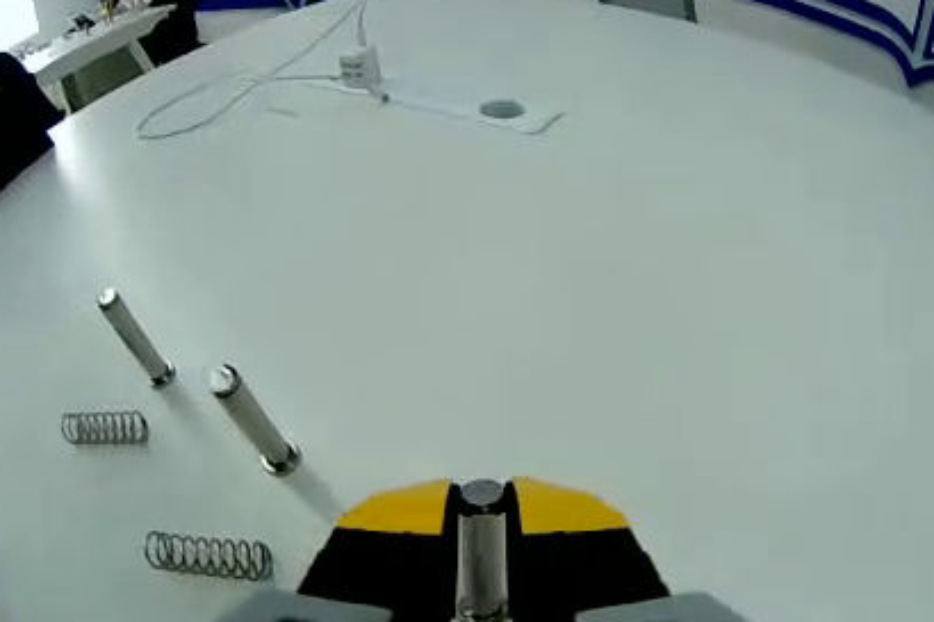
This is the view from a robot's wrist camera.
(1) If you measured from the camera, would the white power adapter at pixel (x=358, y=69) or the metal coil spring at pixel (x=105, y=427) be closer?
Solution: metal coil spring
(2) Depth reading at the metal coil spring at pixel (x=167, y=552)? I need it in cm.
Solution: 12.9
